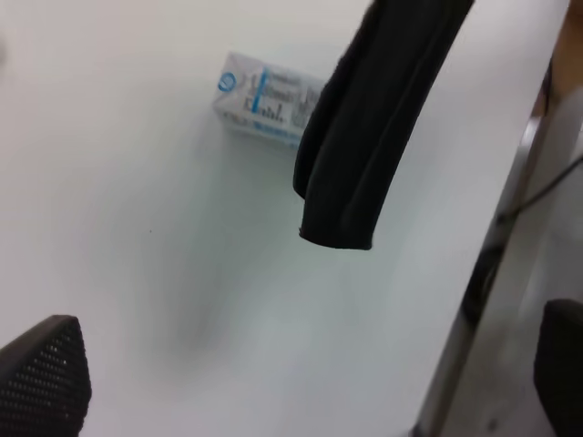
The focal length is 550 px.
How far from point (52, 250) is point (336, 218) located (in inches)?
11.98

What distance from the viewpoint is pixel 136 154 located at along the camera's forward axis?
0.439 metres

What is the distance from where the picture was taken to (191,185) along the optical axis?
0.438 metres

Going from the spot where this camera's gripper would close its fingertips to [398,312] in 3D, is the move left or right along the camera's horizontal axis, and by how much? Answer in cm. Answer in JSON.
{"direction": "right", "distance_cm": 7.7}

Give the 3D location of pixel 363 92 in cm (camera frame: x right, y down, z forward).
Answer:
(2.5, -4.7, 20.7)

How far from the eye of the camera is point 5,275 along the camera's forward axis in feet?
1.429

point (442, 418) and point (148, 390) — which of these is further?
point (442, 418)

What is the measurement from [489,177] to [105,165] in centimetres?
30.1

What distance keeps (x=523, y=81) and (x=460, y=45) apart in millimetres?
57

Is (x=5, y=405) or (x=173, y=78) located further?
(x=173, y=78)

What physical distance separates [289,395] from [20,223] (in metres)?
0.248

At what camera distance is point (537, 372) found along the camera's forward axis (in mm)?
121

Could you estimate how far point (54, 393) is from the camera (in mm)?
106

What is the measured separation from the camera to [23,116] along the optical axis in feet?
1.448

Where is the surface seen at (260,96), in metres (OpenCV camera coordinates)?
(-0.022, -0.083, 0.372)

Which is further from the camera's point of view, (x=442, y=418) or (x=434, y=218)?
(x=442, y=418)

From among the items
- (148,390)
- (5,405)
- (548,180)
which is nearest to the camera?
(5,405)

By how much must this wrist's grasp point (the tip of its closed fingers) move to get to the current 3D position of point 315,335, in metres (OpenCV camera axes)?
(0.013, 0.062, 0.311)

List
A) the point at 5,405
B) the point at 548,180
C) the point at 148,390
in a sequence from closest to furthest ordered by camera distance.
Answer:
the point at 5,405
the point at 148,390
the point at 548,180

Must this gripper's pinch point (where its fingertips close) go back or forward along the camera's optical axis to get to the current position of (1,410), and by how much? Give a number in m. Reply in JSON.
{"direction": "back", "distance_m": 0.029}

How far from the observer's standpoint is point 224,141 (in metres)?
0.439

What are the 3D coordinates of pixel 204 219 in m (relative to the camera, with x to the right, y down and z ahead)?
(-0.071, 0.000, 0.436)

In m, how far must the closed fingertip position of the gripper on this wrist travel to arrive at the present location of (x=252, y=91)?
0.278

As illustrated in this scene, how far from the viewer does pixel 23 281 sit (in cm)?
43.5

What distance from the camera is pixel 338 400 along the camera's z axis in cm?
42.8

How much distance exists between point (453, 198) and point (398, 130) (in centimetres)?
24.4

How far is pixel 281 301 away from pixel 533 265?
12.39 inches
